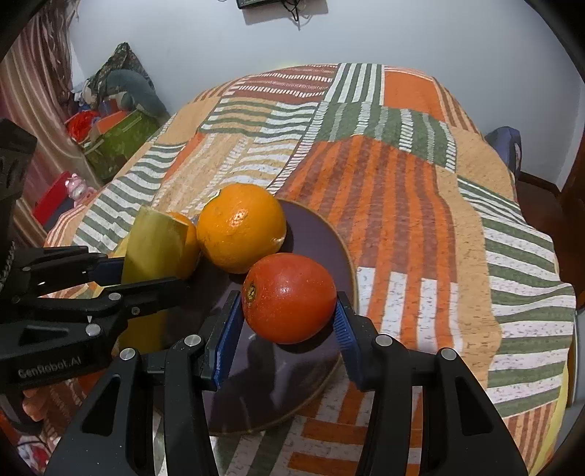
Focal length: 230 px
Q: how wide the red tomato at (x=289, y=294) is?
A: 4.3 centimetres
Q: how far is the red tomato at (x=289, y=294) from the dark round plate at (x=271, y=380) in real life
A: 6.2 centimetres
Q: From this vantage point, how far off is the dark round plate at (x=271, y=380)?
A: 11.2 centimetres
